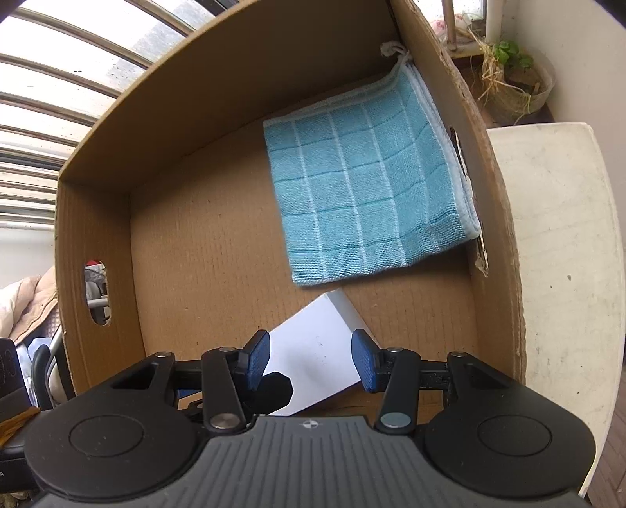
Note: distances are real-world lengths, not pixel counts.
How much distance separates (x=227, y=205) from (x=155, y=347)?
204 mm

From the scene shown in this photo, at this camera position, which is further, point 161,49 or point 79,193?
point 161,49

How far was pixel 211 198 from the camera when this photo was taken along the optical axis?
0.266 m

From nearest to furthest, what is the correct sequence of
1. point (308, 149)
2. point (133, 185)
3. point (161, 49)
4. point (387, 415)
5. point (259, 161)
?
point (387, 415), point (308, 149), point (259, 161), point (133, 185), point (161, 49)

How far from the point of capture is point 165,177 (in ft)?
0.974

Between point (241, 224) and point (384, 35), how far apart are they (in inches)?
7.70

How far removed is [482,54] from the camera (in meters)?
0.446

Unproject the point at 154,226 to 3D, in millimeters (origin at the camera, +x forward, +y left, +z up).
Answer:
(308, 189, 51)

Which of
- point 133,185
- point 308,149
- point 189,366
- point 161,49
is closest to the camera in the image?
point 189,366

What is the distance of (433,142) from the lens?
0.145 m

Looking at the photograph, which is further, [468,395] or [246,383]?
[246,383]

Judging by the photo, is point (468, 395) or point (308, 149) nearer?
point (468, 395)

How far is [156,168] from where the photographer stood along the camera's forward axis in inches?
11.44

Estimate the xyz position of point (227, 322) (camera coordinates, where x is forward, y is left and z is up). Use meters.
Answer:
(0.260, 0.080, -0.050)

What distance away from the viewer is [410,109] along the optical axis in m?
0.161

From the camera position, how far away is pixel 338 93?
8.27 inches

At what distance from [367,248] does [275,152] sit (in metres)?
0.107

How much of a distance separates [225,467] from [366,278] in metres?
0.168

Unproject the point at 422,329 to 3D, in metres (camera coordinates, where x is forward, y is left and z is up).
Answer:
(0.180, -0.072, -0.040)

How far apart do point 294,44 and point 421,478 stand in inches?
9.11

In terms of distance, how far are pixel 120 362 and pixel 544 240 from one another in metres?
0.434

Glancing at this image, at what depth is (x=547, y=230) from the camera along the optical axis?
0.502 feet

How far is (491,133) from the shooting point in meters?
0.166
